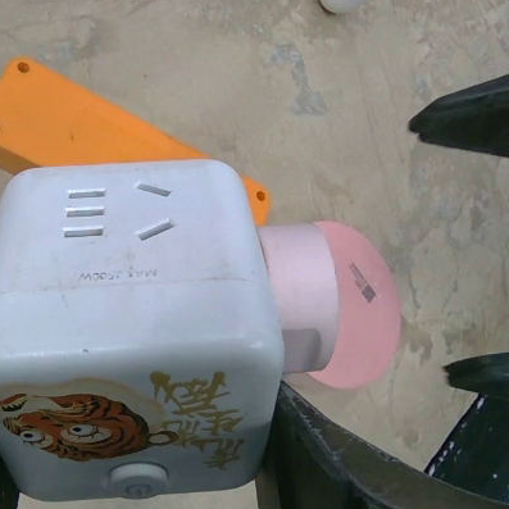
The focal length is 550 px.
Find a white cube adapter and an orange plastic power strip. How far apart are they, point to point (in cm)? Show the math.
White cube adapter: at (141, 331), depth ≈ 9.2 cm
Orange plastic power strip: at (51, 126), depth ≈ 27.4 cm
Gap in the image plane ≈ 10.7 cm
Depth gap = 27.4 - 9.2 = 18.2 cm
Total distance = √(gap in the image plane² + depth gap²) = √(10.7² + 18.2²) = 21.1 cm
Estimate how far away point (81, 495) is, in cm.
12.5
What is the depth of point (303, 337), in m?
0.121
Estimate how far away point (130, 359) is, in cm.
9.1
